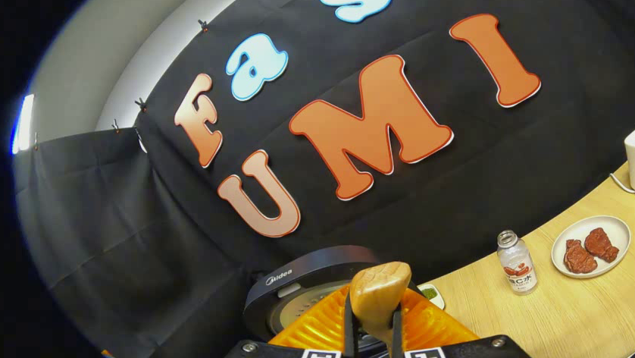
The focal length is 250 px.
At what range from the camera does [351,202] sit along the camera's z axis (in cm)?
70.0

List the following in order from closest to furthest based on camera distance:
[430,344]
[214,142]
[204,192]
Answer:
[430,344] → [214,142] → [204,192]

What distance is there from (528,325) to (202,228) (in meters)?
1.174

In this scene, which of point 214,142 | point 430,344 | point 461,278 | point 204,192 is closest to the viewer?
point 430,344

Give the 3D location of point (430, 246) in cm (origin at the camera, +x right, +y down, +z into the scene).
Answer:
(33.3, 23.5, 64.9)

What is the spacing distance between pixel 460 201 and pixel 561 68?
57.4 centimetres

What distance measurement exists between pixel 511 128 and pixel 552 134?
0.143m

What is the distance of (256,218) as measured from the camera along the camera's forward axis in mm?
883

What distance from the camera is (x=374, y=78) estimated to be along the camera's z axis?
0.577 m

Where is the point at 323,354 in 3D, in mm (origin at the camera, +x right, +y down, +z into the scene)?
(-3, 69, 64)

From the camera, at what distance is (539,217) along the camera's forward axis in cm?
49.2

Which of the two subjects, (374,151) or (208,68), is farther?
(208,68)

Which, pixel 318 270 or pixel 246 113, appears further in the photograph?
pixel 246 113

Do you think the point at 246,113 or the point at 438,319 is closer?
the point at 438,319

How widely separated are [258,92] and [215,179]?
16.02 inches

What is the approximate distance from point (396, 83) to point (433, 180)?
310 mm

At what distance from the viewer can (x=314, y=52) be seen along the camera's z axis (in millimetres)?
623

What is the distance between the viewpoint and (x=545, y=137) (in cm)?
43.7

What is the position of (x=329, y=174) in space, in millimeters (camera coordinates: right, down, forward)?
(34, -14, 701)

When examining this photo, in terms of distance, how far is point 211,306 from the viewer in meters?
0.743

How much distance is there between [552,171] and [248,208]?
102.6 cm

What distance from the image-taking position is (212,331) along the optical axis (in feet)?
2.152

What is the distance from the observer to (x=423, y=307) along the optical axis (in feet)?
0.316
